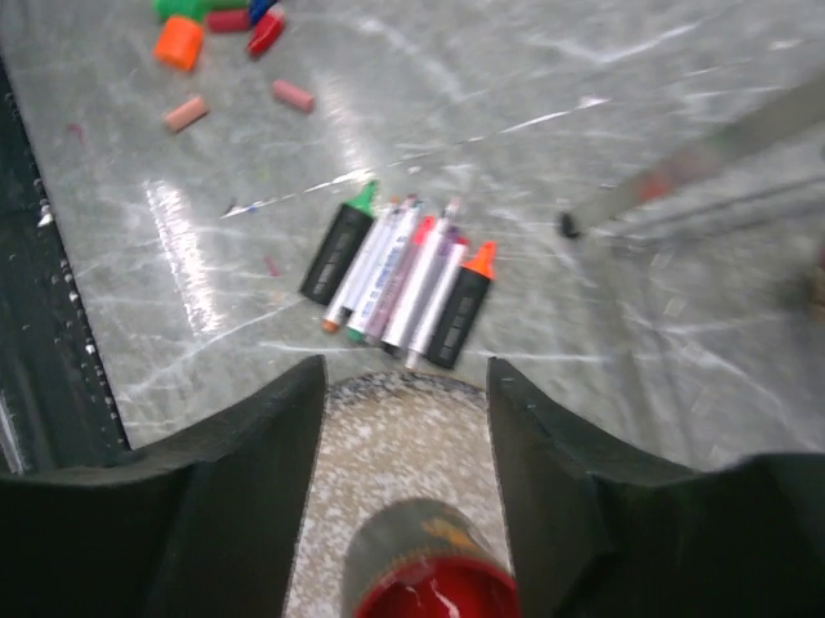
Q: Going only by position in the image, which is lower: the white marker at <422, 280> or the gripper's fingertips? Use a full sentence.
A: The gripper's fingertips are lower in the image.
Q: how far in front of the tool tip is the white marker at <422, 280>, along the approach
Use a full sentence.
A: In the gripper's forward direction, the gap from the tips to the white marker at <422, 280> measures 16.9 cm.
